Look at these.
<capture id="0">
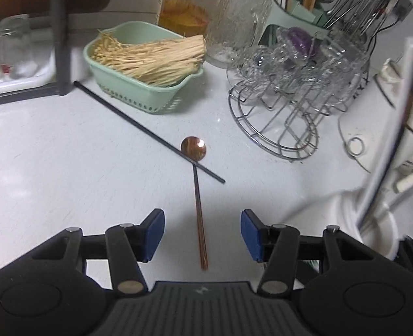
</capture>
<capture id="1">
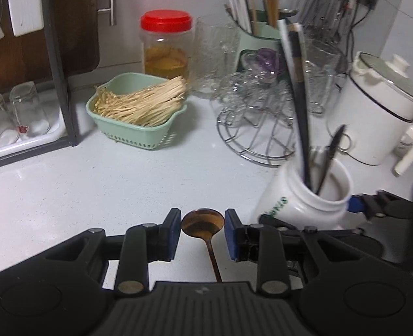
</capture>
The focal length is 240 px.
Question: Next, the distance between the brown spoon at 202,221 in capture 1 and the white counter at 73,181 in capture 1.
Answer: 23.6 centimeters

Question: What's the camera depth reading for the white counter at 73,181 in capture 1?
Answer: It's about 30.9 centimeters away.

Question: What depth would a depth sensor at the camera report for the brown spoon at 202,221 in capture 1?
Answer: About 16.3 centimeters from the camera.

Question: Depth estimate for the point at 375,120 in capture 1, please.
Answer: 35.9 centimeters or so.

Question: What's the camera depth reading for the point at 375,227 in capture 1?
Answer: It's roughly 16.1 centimeters from the lens.

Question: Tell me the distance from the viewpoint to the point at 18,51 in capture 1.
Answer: Depth: 26.9 centimeters.

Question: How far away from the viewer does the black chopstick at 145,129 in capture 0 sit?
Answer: 28.8 centimeters or so.

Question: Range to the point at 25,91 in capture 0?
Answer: It's roughly 24.2 centimeters from the lens.

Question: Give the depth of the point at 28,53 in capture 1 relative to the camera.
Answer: I'd say 28.0 centimeters.

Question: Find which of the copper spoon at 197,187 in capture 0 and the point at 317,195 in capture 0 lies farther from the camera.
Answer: The point at 317,195 in capture 0 is the farther one.

